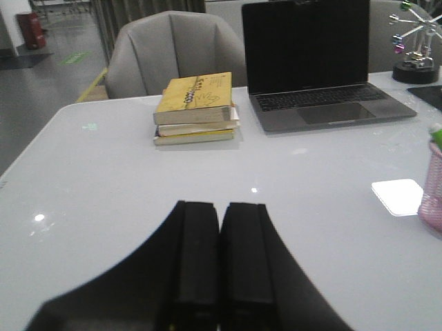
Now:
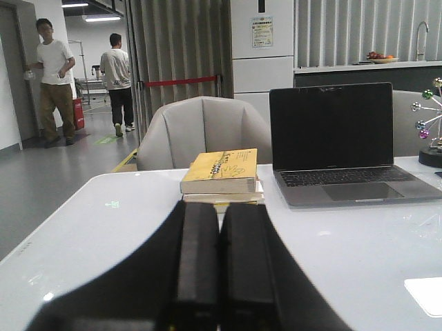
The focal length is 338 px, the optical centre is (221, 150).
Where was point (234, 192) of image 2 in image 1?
[209, 121]
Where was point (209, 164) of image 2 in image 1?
[182, 92]
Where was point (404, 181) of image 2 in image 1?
[376, 99]
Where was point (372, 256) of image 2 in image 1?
[341, 178]
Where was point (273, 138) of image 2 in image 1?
[247, 58]
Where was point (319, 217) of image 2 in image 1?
[293, 141]
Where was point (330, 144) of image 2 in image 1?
[306, 64]
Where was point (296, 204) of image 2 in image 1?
[271, 129]
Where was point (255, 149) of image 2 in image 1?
[229, 73]
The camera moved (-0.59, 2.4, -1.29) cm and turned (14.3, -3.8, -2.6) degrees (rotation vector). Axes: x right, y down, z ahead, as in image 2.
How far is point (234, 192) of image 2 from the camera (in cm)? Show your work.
In image 1: (209, 121)
Lens distortion: small
Without the rotation = (209, 121) rotated by (-14.3, 3.8, 2.6) degrees = (231, 206)
Shift in y = 206 - 192 = 14 px
Pixels from centre = 206 - 150 = 56 px
Depth = (focal length * move down - pixels from centre * move ahead) / shift = (338 * 2.4 - 56 * (-1.29)) / 14 = (811.2 - (-72.24)) / 14 = 883.44 / 14 = 63.1 cm
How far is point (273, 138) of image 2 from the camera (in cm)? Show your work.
In image 1: (247, 58)
Lens distortion: small
Without the rotation = (247, 58) rotated by (-14.3, 3.8, 2.6) degrees = (271, 146)
Shift in y = 146 - 138 = 8 px, too small to triangulate
Depth ≈ 84.0 cm
